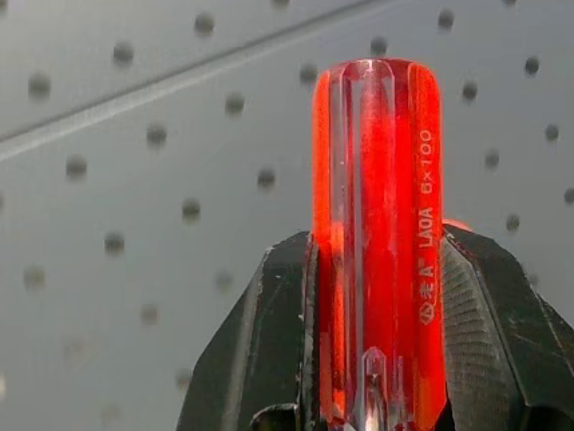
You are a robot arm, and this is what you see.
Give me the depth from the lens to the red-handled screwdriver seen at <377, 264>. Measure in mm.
Approx. 89 mm.
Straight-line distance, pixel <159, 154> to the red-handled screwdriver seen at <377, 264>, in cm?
Approx. 9.1 cm.
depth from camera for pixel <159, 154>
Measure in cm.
Approx. 15.9 cm.
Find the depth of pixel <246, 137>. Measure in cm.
Approx. 16.2 cm.
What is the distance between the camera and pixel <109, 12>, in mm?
Approx. 151 mm.
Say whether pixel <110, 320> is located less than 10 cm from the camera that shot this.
Nope.
